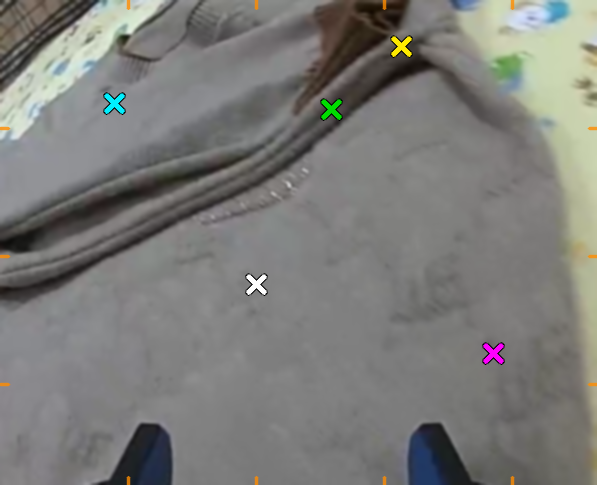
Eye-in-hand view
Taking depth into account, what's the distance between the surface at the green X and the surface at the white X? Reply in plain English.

Just about 96 millimeters.

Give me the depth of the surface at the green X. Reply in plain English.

Roughly 272 millimeters from the viewpoint.

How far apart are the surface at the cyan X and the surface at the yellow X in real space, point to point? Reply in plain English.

Estimated: 270 millimeters.

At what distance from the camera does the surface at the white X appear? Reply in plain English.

It's 240 millimeters away.

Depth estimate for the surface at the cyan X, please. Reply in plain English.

432 millimeters or so.

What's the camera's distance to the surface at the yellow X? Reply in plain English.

Looks like 248 millimeters.

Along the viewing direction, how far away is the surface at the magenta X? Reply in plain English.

Maybe 138 millimeters.

